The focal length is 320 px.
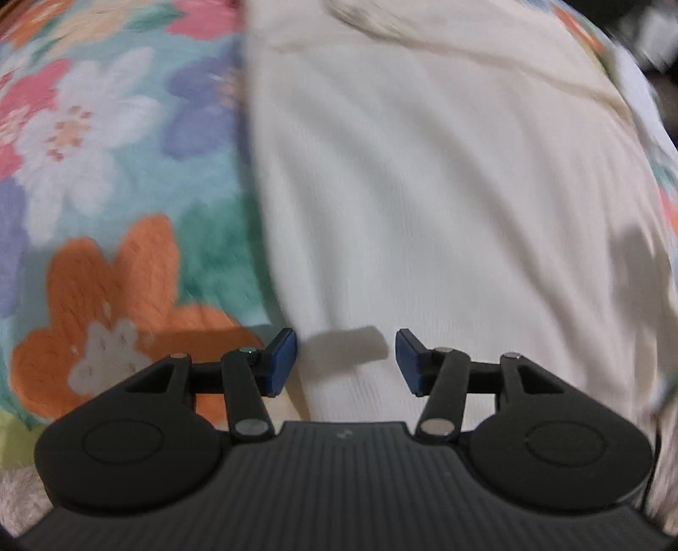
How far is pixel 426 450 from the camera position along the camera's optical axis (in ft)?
0.174

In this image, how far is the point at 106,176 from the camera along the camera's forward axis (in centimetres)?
17.3

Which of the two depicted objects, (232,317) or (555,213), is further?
(555,213)

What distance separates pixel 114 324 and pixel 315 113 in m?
0.189

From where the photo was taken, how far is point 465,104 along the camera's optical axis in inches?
8.93

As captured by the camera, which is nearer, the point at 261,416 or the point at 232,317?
the point at 261,416

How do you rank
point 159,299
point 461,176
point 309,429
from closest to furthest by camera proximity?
point 309,429 → point 159,299 → point 461,176

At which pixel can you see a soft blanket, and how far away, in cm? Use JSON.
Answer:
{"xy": [106, 170], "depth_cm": 17.4}

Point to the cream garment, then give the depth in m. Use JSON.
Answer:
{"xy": [424, 191], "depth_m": 0.198}

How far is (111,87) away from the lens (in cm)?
18.5

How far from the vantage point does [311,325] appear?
16.8cm

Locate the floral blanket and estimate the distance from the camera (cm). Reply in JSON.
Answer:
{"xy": [106, 148], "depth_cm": 17.6}

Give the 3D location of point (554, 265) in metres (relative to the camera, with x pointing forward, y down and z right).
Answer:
(0.205, 0.001, 0.163)

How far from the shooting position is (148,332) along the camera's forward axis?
159 mm

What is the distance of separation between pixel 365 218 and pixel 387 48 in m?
0.166

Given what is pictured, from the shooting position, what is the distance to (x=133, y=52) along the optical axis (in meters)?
0.195

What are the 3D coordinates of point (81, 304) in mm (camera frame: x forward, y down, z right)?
(151, 26, -168)

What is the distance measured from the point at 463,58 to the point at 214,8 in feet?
0.846

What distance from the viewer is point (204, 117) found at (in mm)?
194

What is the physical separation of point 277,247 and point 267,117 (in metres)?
0.091
